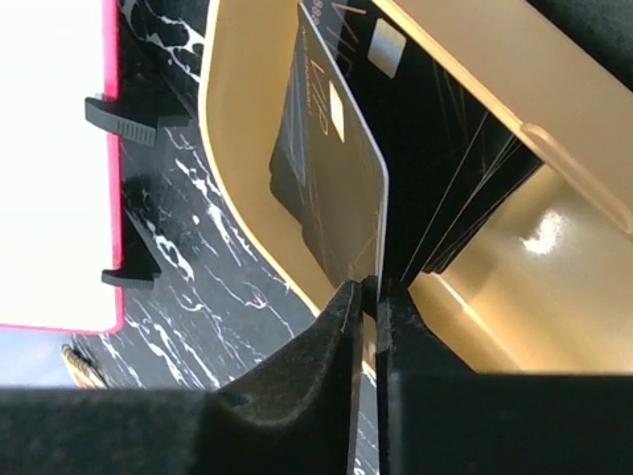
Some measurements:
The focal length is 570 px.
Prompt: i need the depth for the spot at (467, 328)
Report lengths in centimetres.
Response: I'd estimate 18.3 cm.

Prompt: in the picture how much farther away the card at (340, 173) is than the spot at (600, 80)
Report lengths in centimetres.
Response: by 3.9 cm

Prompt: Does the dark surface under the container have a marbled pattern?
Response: Yes, with white veins.

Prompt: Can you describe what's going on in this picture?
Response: A black gripper is holding a dark card with gold-coloured markings over a tan container that has more dark cards in it, on a black marbled surface beside a white panel with a pink edge.

